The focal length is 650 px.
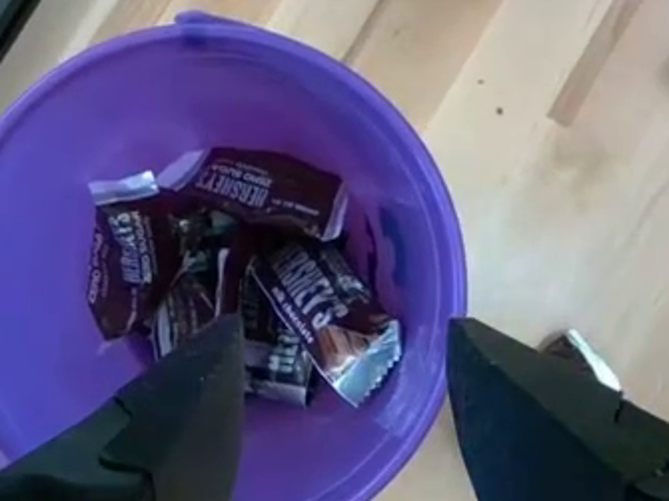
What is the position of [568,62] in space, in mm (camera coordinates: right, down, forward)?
(107, -86, 302)

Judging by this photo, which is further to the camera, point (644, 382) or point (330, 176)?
point (644, 382)

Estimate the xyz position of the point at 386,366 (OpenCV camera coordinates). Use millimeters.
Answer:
(16, 37, 209)

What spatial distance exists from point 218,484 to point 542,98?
0.859 feet

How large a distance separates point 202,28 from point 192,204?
0.090 meters

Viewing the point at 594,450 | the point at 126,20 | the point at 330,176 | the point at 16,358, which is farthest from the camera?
the point at 126,20

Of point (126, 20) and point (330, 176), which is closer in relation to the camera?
point (330, 176)

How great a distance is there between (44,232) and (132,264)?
0.128 feet

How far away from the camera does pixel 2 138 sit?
0.567 ft

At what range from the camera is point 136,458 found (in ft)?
0.200

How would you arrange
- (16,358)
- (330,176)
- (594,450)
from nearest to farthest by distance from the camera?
(594,450)
(16,358)
(330,176)

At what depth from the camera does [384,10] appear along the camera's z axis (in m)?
0.297

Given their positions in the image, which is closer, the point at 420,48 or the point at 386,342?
the point at 386,342

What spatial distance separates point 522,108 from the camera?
0.983ft

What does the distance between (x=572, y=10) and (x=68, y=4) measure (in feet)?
0.765

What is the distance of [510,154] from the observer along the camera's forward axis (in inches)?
11.76

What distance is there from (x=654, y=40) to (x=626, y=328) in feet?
0.435

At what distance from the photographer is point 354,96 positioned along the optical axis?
7.12 inches

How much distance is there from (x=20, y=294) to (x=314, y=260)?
0.334 ft

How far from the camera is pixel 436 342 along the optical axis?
188mm

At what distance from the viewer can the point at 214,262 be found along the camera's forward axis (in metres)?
0.257

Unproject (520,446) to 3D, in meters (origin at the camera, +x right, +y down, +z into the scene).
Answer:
(0.023, 0.024, 0.082)

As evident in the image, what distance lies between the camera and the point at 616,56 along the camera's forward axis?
0.303 m
